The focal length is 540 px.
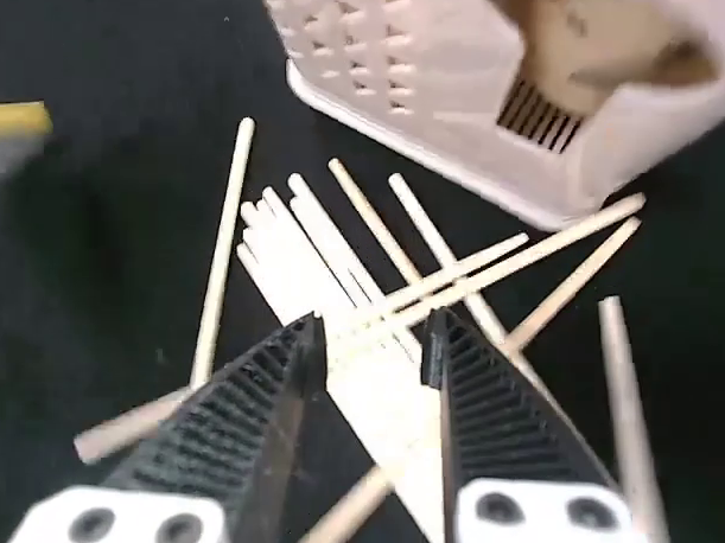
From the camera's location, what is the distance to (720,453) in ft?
0.66

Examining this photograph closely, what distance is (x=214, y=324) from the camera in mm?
222

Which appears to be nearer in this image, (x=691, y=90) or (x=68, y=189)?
(x=691, y=90)

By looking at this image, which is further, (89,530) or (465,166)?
(465,166)

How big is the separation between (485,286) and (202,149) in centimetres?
13.5

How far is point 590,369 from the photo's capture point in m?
0.21

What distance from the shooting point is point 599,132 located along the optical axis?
14.7cm

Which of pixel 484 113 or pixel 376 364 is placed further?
pixel 376 364

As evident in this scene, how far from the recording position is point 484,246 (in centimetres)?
21.9

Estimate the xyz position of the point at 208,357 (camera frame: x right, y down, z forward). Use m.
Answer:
(-0.063, 0.035, 0.221)

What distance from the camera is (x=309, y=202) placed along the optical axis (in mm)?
225

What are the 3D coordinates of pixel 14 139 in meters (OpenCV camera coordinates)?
(-0.154, -0.058, 0.237)

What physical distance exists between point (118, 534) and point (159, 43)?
0.23 meters

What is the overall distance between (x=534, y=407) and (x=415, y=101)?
12.2 centimetres

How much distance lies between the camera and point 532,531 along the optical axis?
0.240 feet

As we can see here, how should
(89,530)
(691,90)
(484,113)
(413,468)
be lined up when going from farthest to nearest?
(413,468) > (484,113) > (691,90) > (89,530)

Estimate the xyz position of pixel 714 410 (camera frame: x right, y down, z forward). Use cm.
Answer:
(13.1, 5.2, 20.3)

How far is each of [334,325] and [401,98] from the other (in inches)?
3.57

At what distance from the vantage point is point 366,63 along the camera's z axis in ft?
0.59

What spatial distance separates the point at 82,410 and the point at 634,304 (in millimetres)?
225

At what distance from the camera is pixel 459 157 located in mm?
212

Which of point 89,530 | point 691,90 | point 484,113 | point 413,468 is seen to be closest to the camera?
point 89,530

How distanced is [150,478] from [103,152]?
0.20 m
